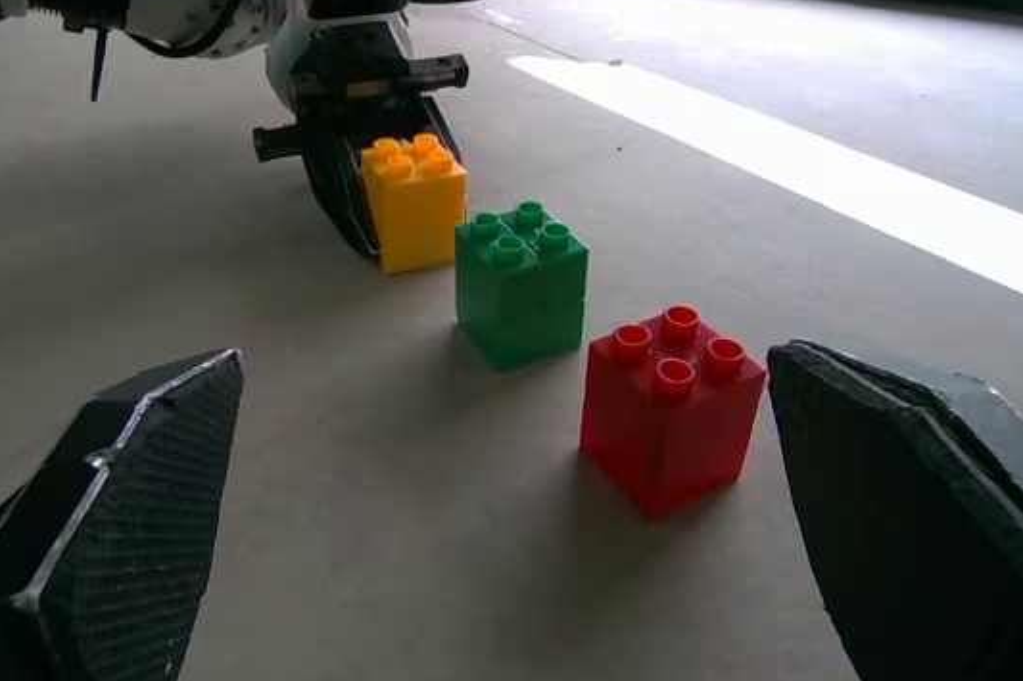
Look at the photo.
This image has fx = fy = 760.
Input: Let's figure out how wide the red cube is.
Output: 4.9 cm
